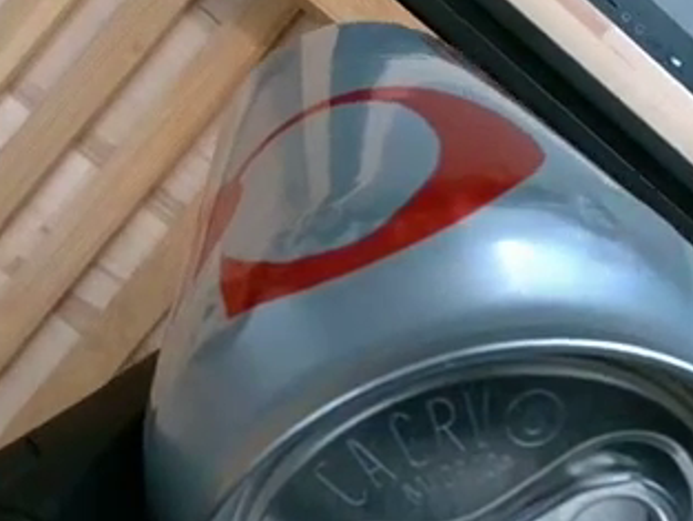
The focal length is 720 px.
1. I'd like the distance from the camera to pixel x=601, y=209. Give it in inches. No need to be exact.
3
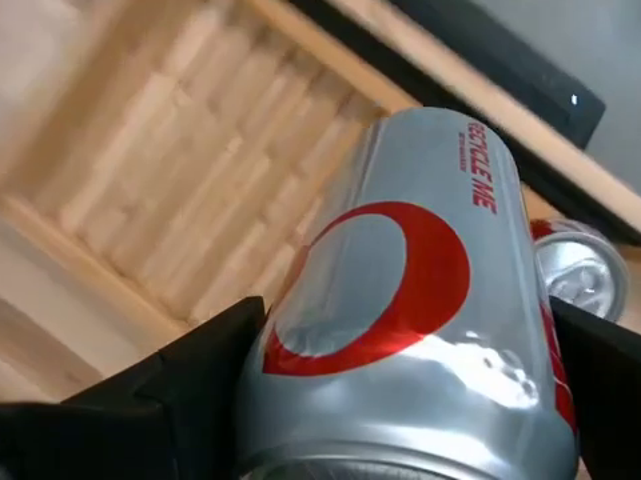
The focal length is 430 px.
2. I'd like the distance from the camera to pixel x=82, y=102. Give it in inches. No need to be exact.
14
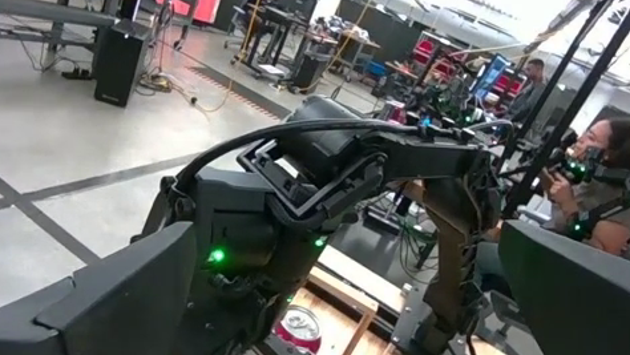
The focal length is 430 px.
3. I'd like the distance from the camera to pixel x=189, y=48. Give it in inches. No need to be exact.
225
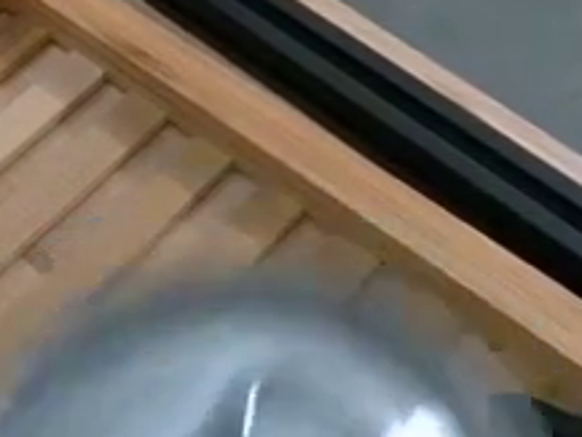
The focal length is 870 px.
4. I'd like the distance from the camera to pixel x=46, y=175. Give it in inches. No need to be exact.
10
